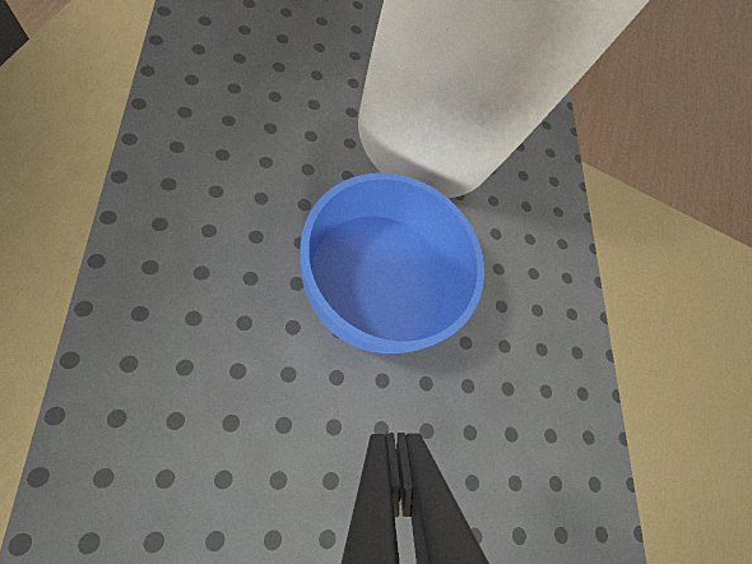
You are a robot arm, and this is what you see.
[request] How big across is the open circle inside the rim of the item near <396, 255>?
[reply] 106 mm.
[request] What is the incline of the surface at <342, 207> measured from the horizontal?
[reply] 82°.
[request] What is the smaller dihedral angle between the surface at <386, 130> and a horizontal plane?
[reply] 87°.
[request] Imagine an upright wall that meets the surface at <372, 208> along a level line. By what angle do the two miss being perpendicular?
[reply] 78°.
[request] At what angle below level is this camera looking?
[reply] 64°.
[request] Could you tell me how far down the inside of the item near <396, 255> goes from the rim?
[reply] 37 mm.
